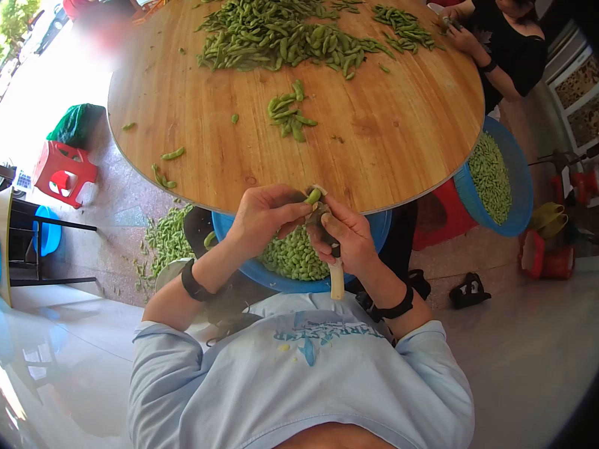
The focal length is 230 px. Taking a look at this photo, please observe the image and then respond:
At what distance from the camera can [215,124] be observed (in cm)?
38.8

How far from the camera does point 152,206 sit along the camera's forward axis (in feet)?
3.724

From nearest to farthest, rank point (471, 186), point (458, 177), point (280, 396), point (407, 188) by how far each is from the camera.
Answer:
point (280, 396)
point (407, 188)
point (471, 186)
point (458, 177)

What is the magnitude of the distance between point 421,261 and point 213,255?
1.164 m

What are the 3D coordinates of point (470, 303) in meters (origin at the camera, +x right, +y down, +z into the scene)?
(0.981, 0.452, 0.978)

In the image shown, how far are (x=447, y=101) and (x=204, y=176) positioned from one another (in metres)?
0.564

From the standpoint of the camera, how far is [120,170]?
1151 millimetres

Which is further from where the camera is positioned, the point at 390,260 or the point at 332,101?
the point at 390,260

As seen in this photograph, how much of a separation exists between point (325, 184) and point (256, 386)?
0.311m

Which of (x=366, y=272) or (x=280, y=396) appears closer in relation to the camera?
(x=280, y=396)

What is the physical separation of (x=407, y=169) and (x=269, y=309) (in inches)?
14.65

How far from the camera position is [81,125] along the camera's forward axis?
3.185 feet

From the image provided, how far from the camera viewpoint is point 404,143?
0.389m

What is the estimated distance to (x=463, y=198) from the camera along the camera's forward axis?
60.2 centimetres

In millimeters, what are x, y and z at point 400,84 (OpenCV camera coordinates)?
(231, -305, 406)

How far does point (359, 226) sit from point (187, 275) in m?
0.247

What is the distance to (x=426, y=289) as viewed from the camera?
950 mm

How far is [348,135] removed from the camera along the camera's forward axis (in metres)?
0.389

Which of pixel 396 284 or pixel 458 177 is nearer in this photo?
pixel 396 284

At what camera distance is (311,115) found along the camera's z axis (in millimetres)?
392

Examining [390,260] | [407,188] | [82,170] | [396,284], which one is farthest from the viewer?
[82,170]

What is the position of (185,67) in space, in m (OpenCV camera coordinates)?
(-0.267, -0.378, 0.408)

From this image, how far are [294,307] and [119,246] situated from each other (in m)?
1.309
